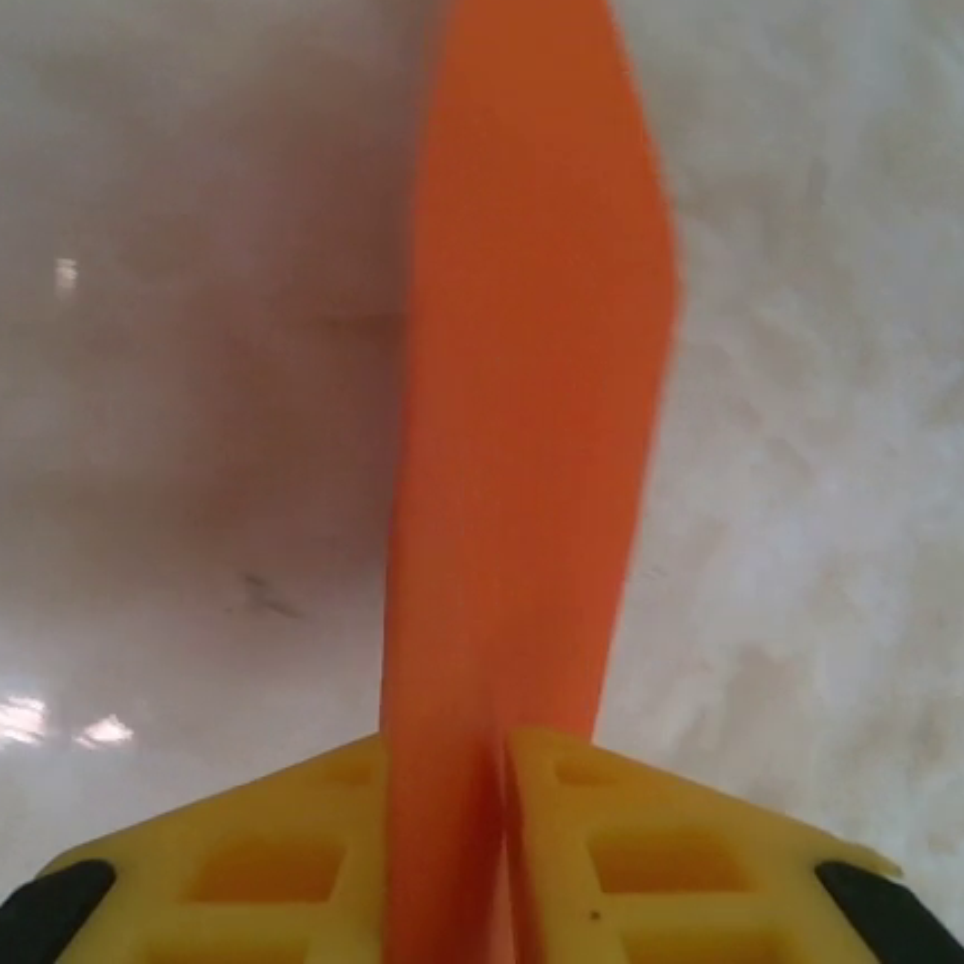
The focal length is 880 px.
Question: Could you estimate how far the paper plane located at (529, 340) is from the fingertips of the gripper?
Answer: 84 mm.

